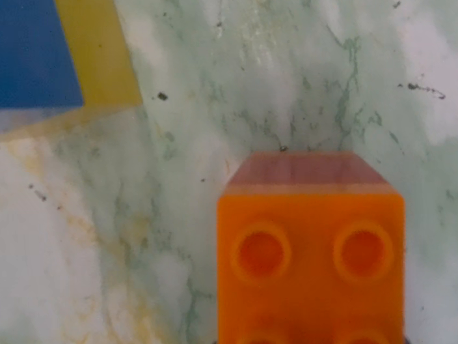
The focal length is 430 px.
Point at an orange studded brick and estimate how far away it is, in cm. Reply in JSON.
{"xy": [309, 215], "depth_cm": 7.1}
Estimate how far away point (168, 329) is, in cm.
13.1
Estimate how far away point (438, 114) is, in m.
0.13
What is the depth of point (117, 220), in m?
0.13
